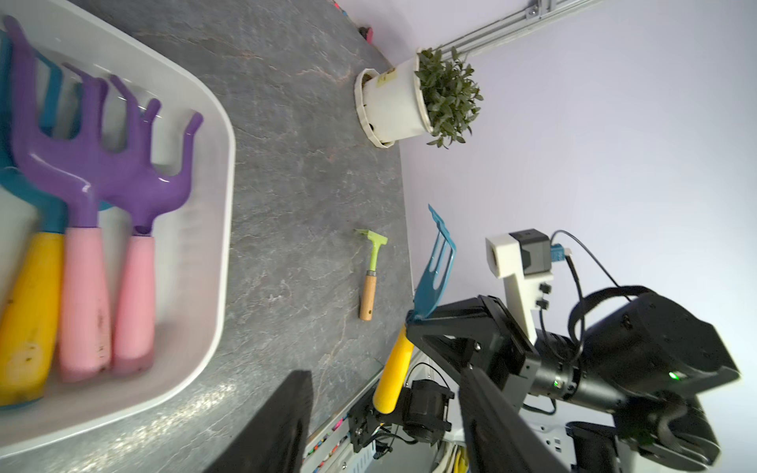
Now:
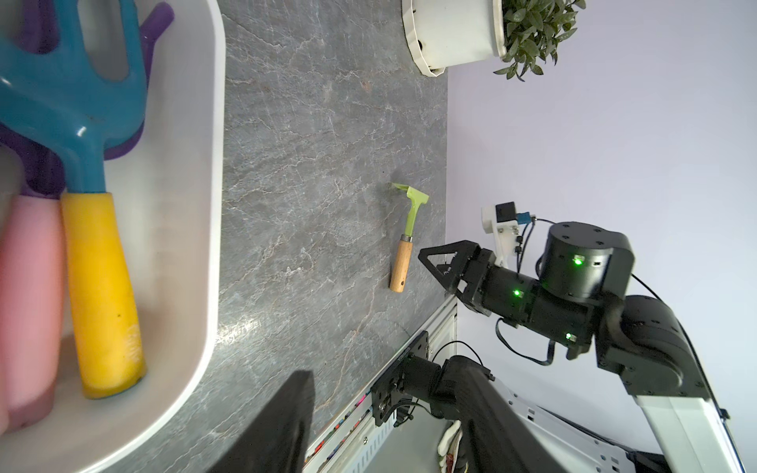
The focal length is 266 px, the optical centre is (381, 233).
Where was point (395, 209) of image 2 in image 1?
[360, 251]
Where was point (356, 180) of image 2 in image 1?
[325, 227]
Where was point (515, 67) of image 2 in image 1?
[441, 139]
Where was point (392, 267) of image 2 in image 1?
[360, 299]
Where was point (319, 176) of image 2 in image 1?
[295, 225]
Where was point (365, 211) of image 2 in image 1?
[334, 251]
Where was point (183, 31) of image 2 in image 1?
[208, 137]
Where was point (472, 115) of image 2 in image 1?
[423, 174]
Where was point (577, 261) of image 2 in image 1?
moved
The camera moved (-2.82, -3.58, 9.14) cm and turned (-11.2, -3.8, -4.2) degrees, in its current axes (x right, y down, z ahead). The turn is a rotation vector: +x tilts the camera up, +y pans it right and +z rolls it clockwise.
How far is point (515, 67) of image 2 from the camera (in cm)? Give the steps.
In image 1: (441, 139)
Lens distortion: small, but non-square pixels can throw off triangulation
Estimated depth ~ 40.5 cm
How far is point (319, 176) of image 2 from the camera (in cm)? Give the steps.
In image 1: (295, 225)
Lens distortion: small
Without the rotation = (295, 225) rotated by (11.2, 3.8, 4.2) degrees = (315, 167)
Disparity in y = 167 - 176 = -9 px, too small to triangulate
Estimated depth ~ 29.5 cm
